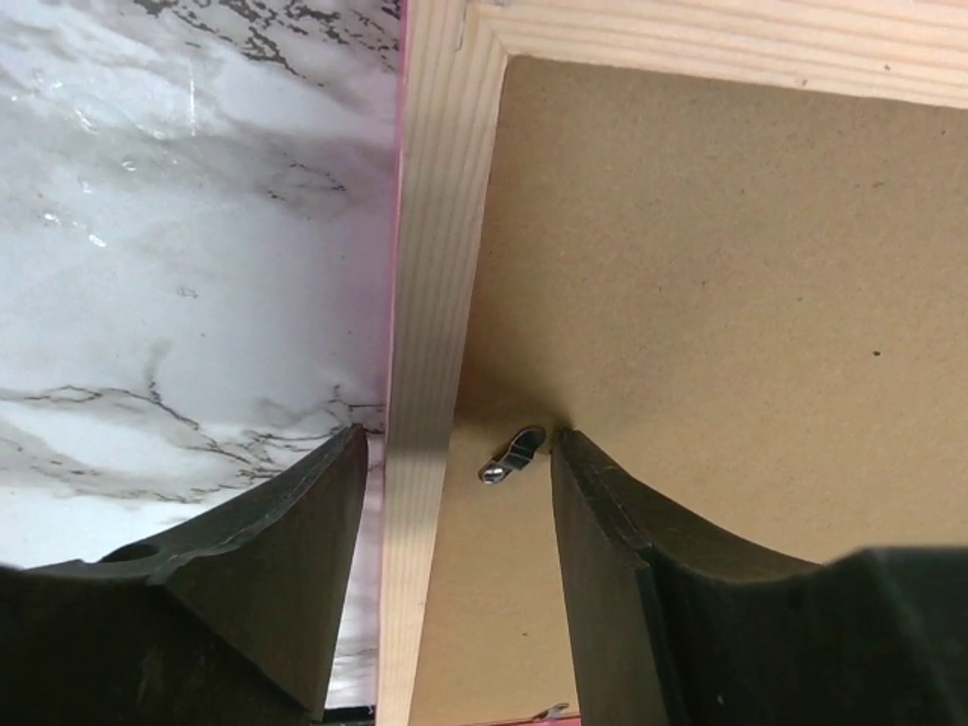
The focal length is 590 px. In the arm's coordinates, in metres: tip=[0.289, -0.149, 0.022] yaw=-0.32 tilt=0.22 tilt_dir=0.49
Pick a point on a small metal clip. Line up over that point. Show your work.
Small metal clip: pixel (530, 439)
Going straight down, the gripper lands at: (461, 439)
Gap right in the picture ≈ 0.017 m
Gap up in the picture ≈ -0.002 m
Picture right, in the arm's axes = (cos(yaw), sin(yaw)) = (cos(-0.32), sin(-0.32)) = (0.949, -0.315)
Picture up, in the arm's axes = (-sin(yaw), cos(yaw)) = (0.315, 0.949)
Move = gap right * picture right + gap up * picture up = 0.017 * (0.949, -0.315) + (-0.002) * (0.315, 0.949) = (0.016, -0.007) m
Goal = tip + move = (0.289, -0.149) + (0.016, -0.007) = (0.305, -0.156) m
Length of the move = sqrt(0.016^2 + (-0.007)^2) = 0.017 m
Lined up already (within 0.02 m)? 0.017 < 0.02, so yes
